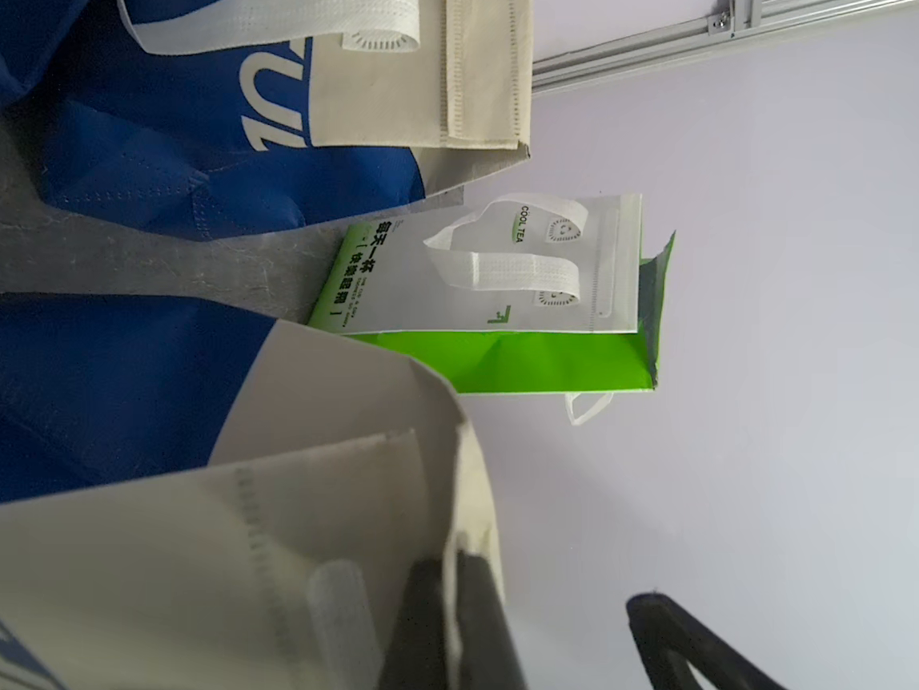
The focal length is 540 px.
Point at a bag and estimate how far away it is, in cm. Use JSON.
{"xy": [536, 313], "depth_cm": 37.2}
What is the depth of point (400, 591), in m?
0.083
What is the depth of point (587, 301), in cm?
36.3
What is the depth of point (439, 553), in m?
0.083
